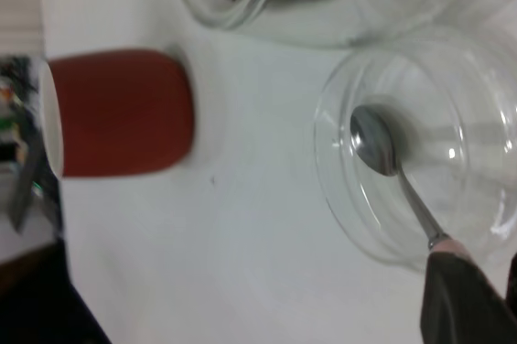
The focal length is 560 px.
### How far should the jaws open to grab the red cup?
4.4 inches.

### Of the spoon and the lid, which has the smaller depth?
The lid.

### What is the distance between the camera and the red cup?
14.1 inches.

